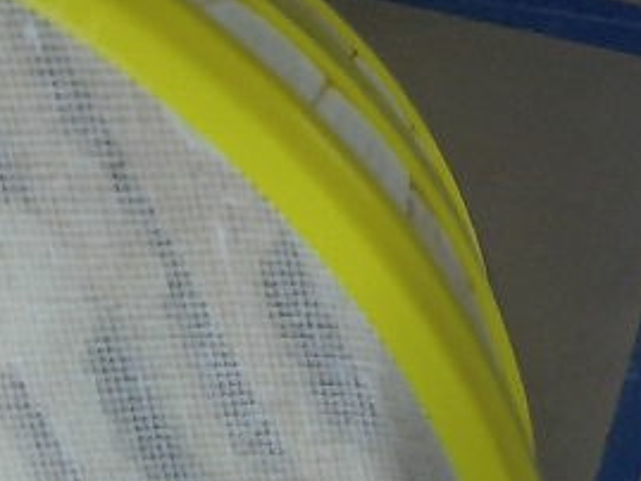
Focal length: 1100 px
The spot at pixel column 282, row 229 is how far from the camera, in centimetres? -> Around 14.0 cm.
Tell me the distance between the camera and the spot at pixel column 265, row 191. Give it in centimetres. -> Approximately 11.0 cm.
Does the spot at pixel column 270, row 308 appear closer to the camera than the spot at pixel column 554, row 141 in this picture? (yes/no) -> yes
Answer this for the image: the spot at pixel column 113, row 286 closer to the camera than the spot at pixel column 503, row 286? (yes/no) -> yes
